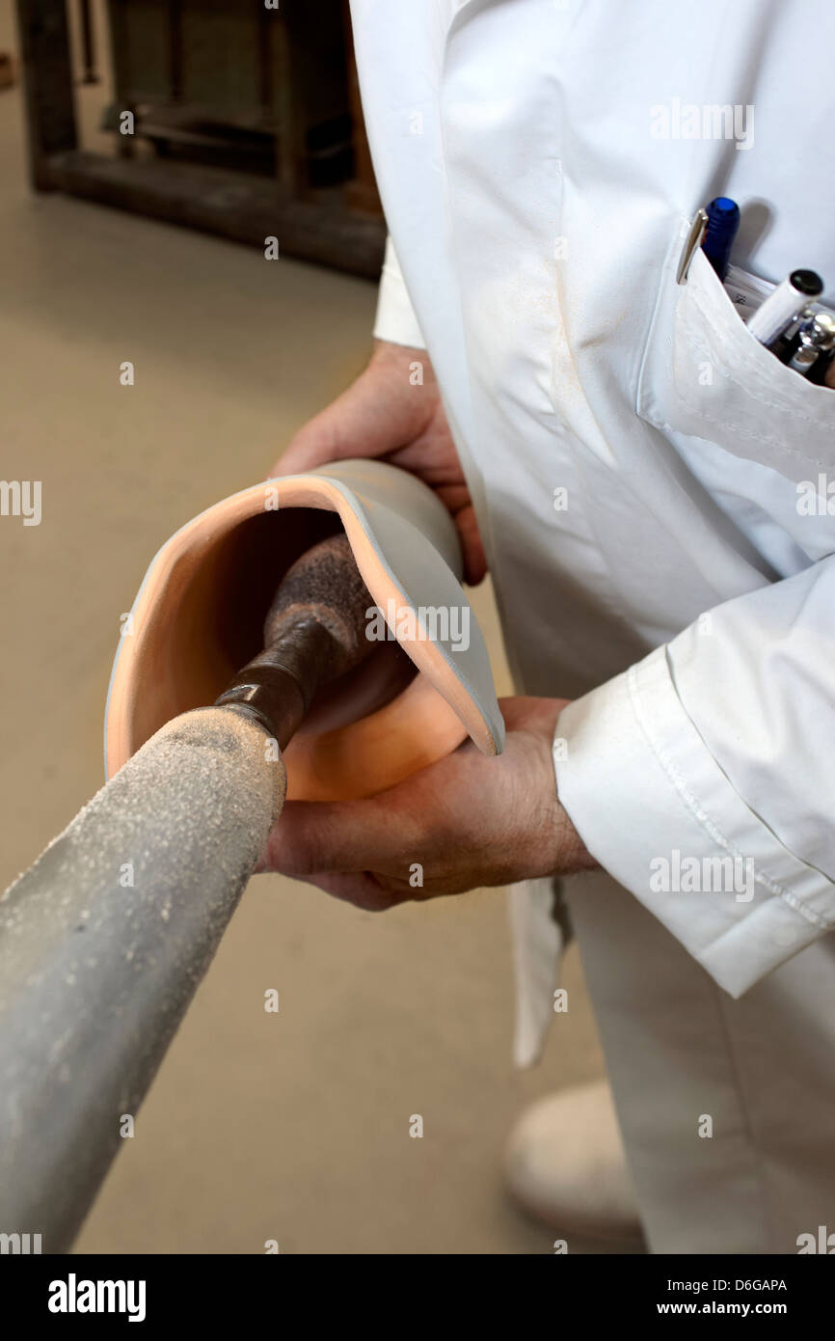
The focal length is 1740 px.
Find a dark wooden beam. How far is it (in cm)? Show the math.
Pixel: (227, 208)
Edges: (50, 162), (382, 248)
Apparent size = √((382 - 50)² + (248 - 162)²) = 343 px
Physical size ≈ 50.4 cm
Distance from the camera = focal length · physical size / apparent size = 1740 · 50.4 / 343 = 255.7 cm
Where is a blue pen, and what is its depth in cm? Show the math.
Pixel: (721, 232)
Edges: (718, 277), (724, 196)
Apparent size = √((724 - 718)² + (277 - 196)²) = 81 px
Physical size ≈ 3.5 cm
Distance from the camera = focal length · physical size / apparent size = 1740 · 3.5 / 81 = 75.2 cm
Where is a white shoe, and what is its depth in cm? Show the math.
Pixel: (574, 1164)
Edges: (547, 1096), (605, 1238)
Apparent size = √((605 - 547)² + (1238 - 1096)²) = 153 px
Physical size ≈ 11.2 cm
Distance from the camera = focal length · physical size / apparent size = 1740 · 11.2 / 153 = 127.4 cm
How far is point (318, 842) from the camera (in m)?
0.808
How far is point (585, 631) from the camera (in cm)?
98.7
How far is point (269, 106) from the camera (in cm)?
260.7
